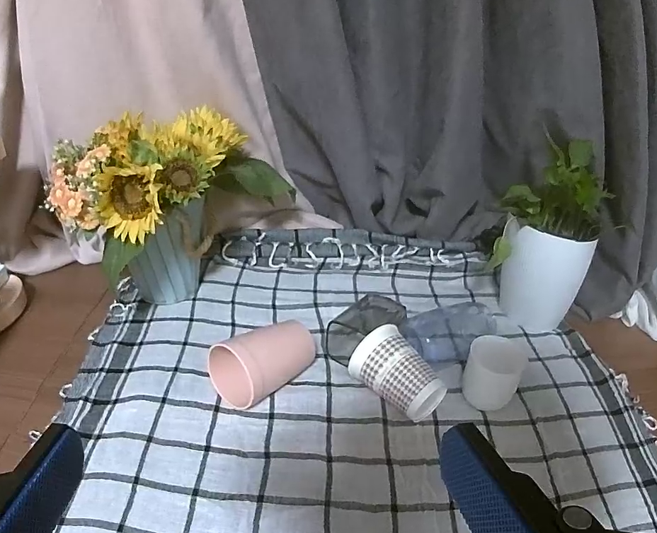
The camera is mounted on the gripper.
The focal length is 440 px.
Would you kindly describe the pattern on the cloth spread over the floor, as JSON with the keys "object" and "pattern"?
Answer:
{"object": "cloth", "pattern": "dark crossing lines forming a check on white"}
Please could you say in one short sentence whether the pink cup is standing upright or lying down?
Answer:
The pink cup is lying on its side.
Tell me whether the white plant pot at <546, 276> is closer to the camera than the patterned paper cup at <396, 370>. True or false?
Answer:
False
The white plant pot at <546, 276> and the pink cup at <261, 362>: distance?
Answer:
Approx. 388 millimetres
Please report the distance between the lens and the white cup at <495, 372>.
Answer:
Approx. 415 millimetres
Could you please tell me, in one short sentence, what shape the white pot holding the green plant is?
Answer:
The white pot is round and tapers towards its base.
In this picture, how far from the camera is the spot at pixel <491, 310>?
Answer:
Approx. 624 millimetres
